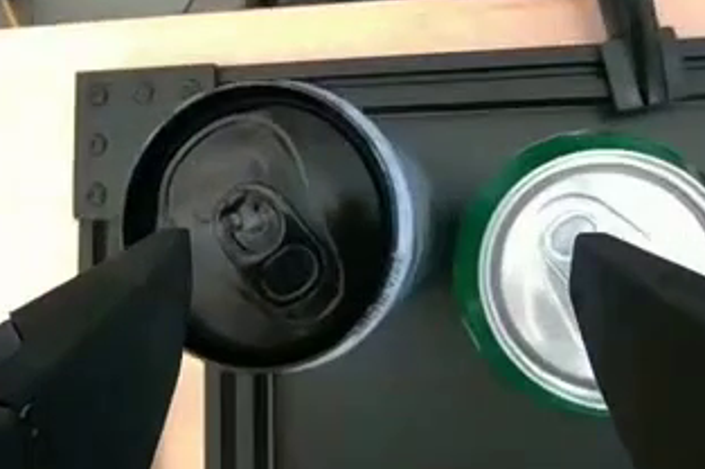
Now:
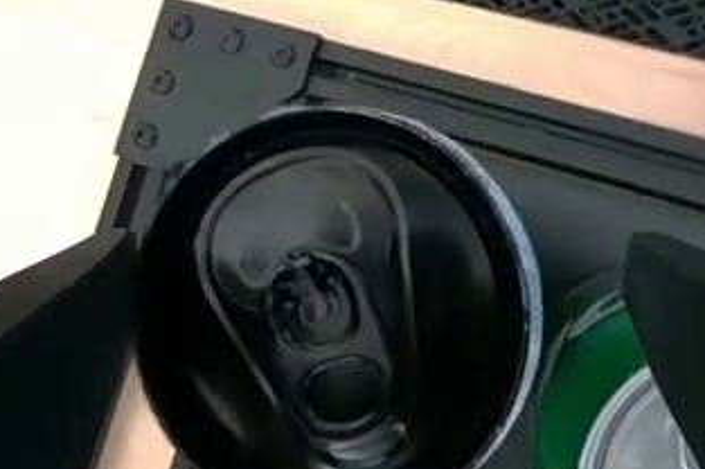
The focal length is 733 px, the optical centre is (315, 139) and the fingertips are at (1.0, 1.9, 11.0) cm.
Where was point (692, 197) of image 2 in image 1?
[544, 96]
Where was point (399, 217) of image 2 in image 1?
[290, 147]
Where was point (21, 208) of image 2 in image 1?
[9, 294]
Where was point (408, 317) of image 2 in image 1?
[325, 209]
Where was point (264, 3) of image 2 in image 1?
[161, 53]
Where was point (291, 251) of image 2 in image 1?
[226, 192]
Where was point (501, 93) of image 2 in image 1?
[374, 63]
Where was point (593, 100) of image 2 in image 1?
[447, 45]
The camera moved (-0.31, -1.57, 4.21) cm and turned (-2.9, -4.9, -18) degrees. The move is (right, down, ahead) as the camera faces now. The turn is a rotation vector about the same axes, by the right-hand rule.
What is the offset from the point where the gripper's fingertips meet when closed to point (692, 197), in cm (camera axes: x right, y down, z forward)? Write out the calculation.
Same point in image 1: (544, 96)
Lens distortion: small
Without the rotation = (544, 96) rotated by (2.9, 4.9, 18) degrees = (622, 143)
Parallax in x = 622 - 692 = -70 px
Pixels from centre = 622 - 315 = 307 px
Depth = (focal length * move right - pixels from centre * move ahead) / parallax = (733 * (-0.31) - 307 * 4.21) / (-70) = (-227.23 - 1292.47) / (-70) = -1519.7 / (-70) = 21.7 cm
Right of the camera = (x - centre x) * depth / focal length = (692 - 315) * 21.7 / 733 = 11.2 cm
Down from the camera = (y - centre y) * depth / focal length = (197 - 139) * 21.7 / 733 = 1.7 cm
Offset = (right, down, depth) - fingertips = (11.2, 1.7, 21.7) - (1.0, 1.9, 11.0) = (10.2, -0.2, 10.7) cm
Between the fingers? no
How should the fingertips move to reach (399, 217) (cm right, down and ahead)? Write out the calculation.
Same point in image 1: (290, 147)
Lens distortion: small
Without the rotation = (290, 147) rotated by (2.9, 4.9, 18) degrees = (356, 112)
Parallax in y = 112 - 217 = -105 px
Pixels from centre = 112 - 139 = -27 px
Depth = (focal length * move down - pixels from centre * move ahead) / parallax = (733 * (-1.57) - (-27) * 4.21) / (-105) = (-1150.81 - (-113.67)) / (-105) = -1037.14 / (-105) = 9.9 cm
Right of the camera = (x - centre x) * depth / focal length = (399 - 315) * 9.9 / 733 = 1.1 cm
Down from the camera = (y - centre y) * depth / focal length = (217 - 139) * 9.9 / 733 = 1.1 cm
Offset = (right, down, depth) - fingertips = (1.1, 1.1, 9.9) - (1.0, 1.9, 11.0) = (0.1, -0.8, -1.1) cm
Between the fingers? maybe
